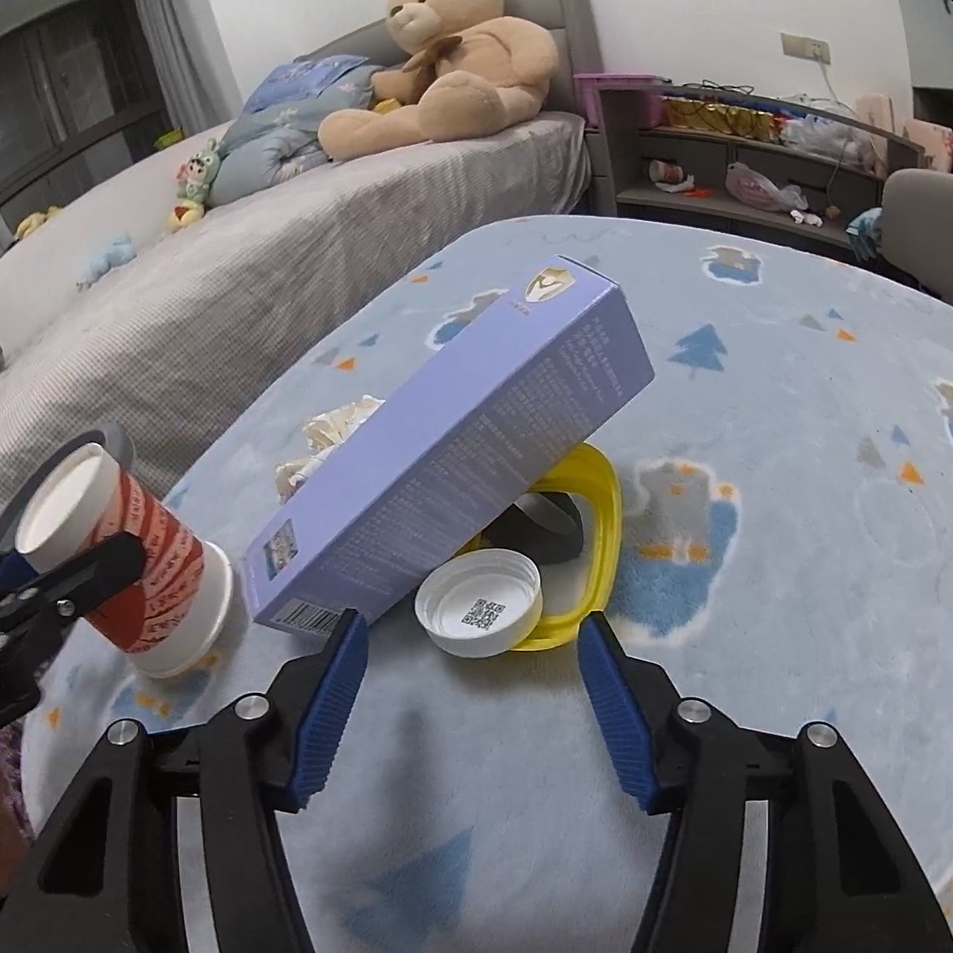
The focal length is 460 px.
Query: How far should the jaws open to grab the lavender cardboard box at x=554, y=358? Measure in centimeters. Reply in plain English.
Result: The lavender cardboard box at x=554, y=358 is approximately 5.2 cm in width.
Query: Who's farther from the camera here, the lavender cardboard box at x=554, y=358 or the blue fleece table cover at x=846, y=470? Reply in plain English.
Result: Between the lavender cardboard box at x=554, y=358 and the blue fleece table cover at x=846, y=470, the object deeper in the scene is the blue fleece table cover.
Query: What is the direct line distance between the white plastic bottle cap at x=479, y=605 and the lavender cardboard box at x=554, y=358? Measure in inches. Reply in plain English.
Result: The segment joining the white plastic bottle cap at x=479, y=605 and the lavender cardboard box at x=554, y=358 has a length of 3.0 in.
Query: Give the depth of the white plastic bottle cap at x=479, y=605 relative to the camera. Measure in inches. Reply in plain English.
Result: From the viewpoint of this photo, the white plastic bottle cap at x=479, y=605 is 5.4 in away.
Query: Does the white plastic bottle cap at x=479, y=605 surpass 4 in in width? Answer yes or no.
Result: No
